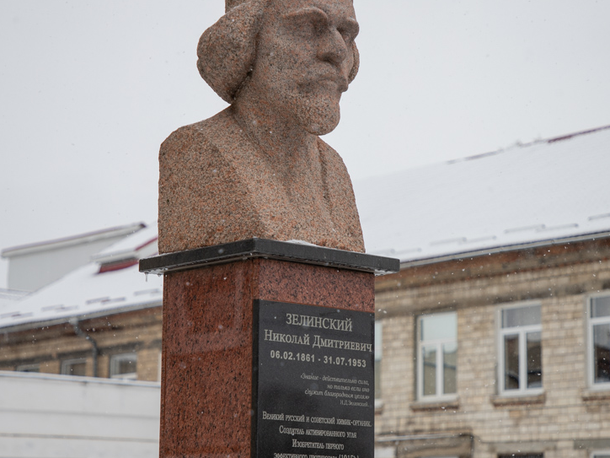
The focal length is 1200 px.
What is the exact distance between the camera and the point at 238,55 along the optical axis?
228 inches

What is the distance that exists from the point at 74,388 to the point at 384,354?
5.36m

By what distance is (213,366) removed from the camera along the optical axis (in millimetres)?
5420

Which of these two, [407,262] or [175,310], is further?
[407,262]

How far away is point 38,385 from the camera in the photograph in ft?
66.0

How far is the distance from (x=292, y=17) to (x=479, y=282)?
14633 millimetres

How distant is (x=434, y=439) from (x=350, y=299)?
48.4ft

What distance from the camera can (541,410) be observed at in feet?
61.9

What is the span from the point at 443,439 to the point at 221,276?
588 inches

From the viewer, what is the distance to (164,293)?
5.88 meters

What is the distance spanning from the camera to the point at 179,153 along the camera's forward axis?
5914 millimetres

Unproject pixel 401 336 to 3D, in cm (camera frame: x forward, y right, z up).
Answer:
(2091, 168, -187)

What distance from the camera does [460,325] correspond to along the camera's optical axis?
20115mm

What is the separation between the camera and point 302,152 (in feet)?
19.8

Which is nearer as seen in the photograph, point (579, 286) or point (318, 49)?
point (318, 49)

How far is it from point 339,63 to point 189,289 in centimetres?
131

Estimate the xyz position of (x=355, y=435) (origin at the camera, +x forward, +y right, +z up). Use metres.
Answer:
(5.47, 0.23, -0.94)

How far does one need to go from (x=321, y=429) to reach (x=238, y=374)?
0.45 m

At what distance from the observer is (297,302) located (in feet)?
17.9

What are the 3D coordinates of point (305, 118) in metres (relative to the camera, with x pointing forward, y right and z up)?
(5.79, 0.00, 0.53)

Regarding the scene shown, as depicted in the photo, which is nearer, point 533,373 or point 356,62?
point 356,62
